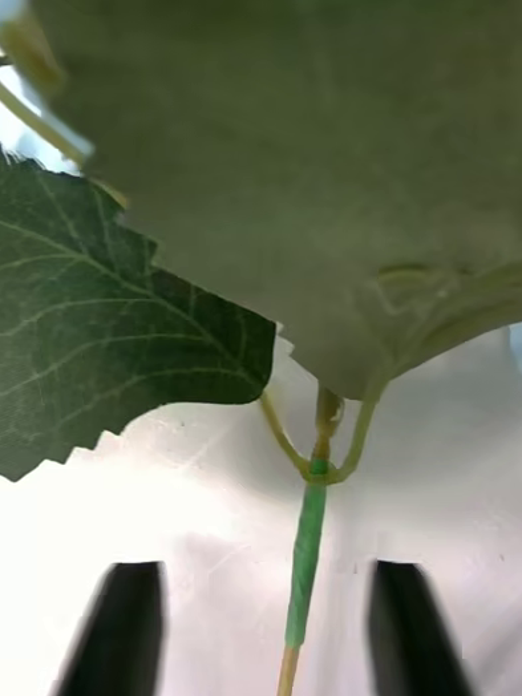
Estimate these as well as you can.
As for the surface at (141, 570) and the surface at (157, 545), the farther away is the surface at (157, 545).
From the surface at (77, 578) to the surface at (157, 545) it is 2.6 centimeters.
The straight-line distance between the surface at (517, 582) and the surface at (40, 551) is 12.4 centimeters.
The estimated depth of the surface at (517, 582) from the camera is 13.0 centimeters.
